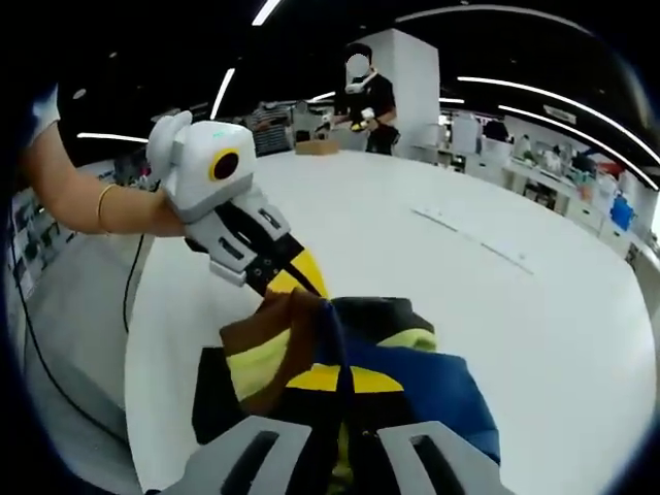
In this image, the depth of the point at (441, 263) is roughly 11.5 inches.
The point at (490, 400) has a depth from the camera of 5.0 inches.
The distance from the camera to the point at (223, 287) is 10.4 inches.
